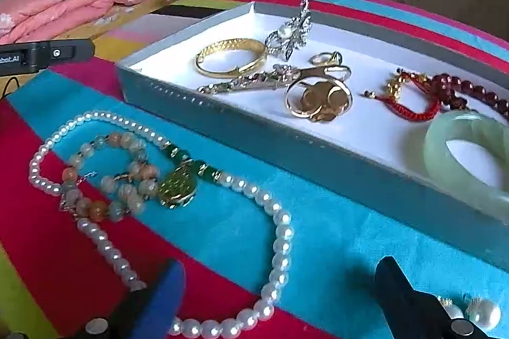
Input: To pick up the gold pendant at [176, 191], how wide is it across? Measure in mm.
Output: Around 22mm, I'd say.
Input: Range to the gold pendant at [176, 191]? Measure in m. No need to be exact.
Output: 0.15m from the camera.
